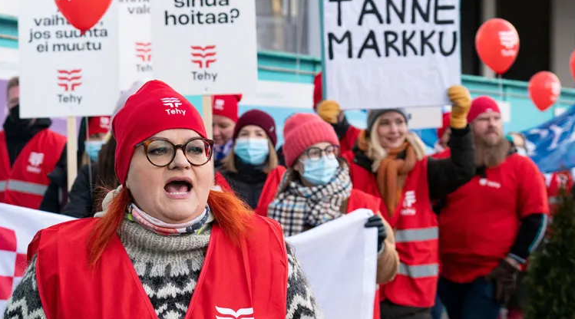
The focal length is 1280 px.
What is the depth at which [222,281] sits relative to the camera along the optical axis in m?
2.90

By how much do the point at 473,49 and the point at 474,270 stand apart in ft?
100

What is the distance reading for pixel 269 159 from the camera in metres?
6.89

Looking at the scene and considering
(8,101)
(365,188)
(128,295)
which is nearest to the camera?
(128,295)

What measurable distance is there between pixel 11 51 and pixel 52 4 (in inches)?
126

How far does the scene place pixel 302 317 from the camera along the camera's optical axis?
301 centimetres

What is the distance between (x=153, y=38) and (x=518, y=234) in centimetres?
249

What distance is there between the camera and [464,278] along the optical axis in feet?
25.3

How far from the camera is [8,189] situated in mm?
8119

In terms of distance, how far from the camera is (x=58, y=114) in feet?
25.8

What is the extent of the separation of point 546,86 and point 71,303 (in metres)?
14.4

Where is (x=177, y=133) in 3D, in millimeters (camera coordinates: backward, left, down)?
(-2958, 255, -61)

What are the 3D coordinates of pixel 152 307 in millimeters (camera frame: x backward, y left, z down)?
(-2860, 303, 334)

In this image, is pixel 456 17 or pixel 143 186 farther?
pixel 456 17

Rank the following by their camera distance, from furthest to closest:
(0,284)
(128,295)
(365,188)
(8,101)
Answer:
(8,101) > (365,188) > (0,284) > (128,295)

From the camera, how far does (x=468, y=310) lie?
25.3ft

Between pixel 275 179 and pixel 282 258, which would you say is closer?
pixel 282 258

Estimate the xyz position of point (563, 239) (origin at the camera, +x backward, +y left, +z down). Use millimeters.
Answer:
(-7762, -1651, 481)

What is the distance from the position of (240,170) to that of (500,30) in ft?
26.1

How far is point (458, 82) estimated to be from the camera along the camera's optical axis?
7.02m

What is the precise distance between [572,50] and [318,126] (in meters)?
31.4

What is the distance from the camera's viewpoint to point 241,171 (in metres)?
6.86

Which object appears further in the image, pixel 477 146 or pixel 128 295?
pixel 477 146
